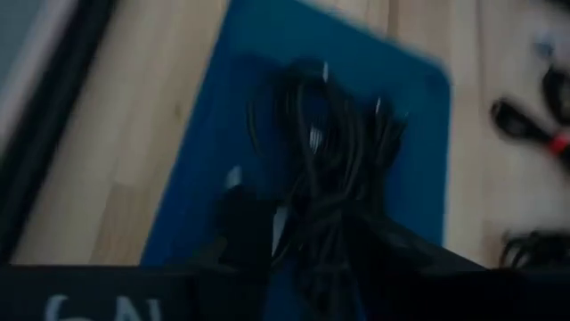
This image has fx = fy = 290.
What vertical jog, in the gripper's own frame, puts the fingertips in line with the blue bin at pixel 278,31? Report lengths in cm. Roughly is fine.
Up 8 cm.
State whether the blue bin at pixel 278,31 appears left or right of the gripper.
Left.
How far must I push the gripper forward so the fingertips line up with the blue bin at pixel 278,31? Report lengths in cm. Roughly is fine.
17 cm.
